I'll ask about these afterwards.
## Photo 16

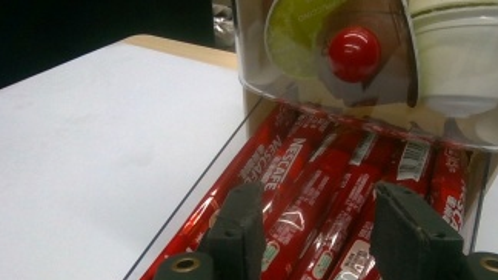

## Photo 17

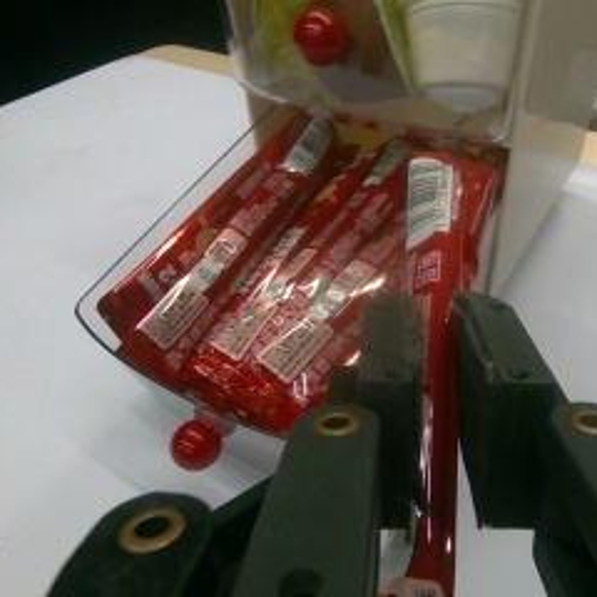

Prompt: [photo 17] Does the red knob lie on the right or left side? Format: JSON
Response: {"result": "left"}

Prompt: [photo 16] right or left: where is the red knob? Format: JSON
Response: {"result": "right"}

